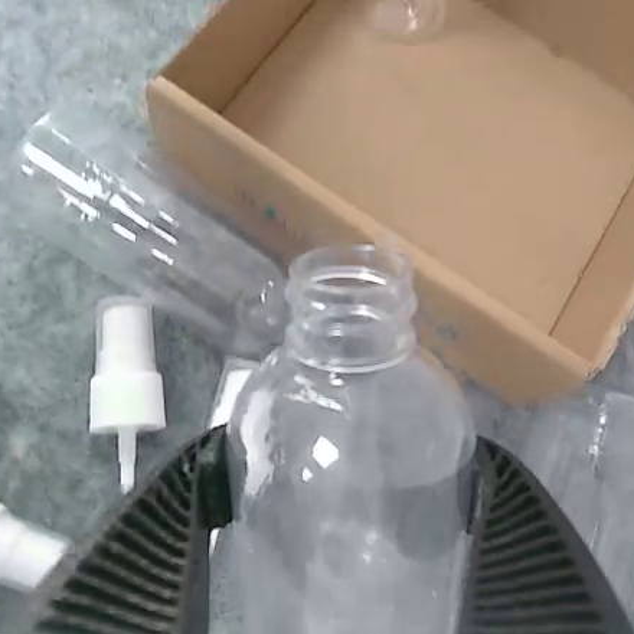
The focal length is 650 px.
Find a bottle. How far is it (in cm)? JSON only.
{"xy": [352, 440], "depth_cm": 10.9}
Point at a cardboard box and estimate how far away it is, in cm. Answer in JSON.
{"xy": [525, 147], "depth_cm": 27.4}
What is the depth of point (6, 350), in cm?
21.9
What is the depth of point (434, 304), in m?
0.195
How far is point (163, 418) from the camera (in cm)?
20.7
